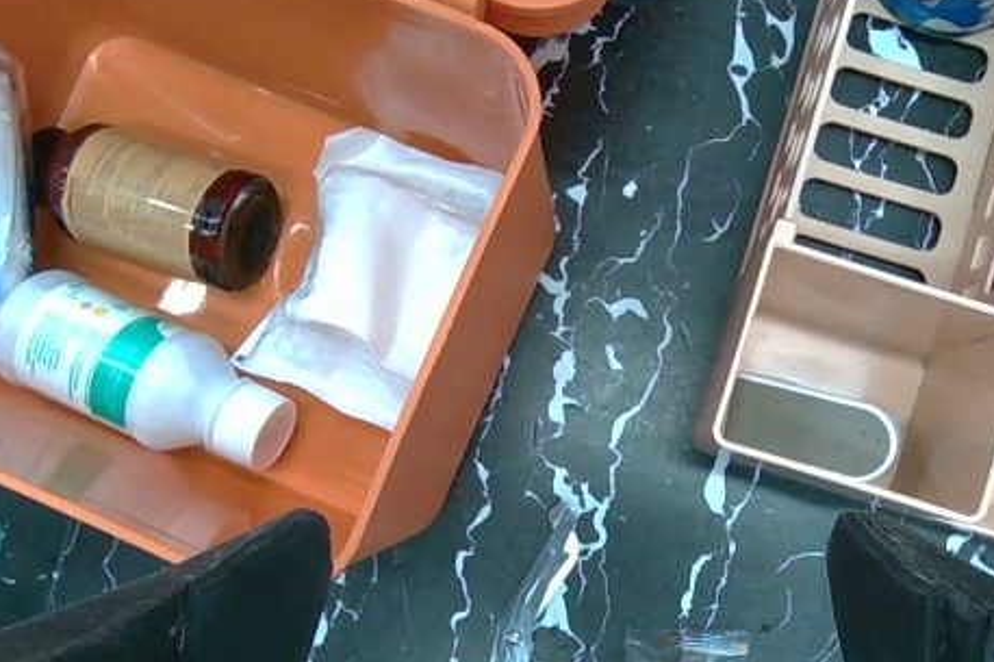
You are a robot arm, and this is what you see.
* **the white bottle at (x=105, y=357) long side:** 0.105m.
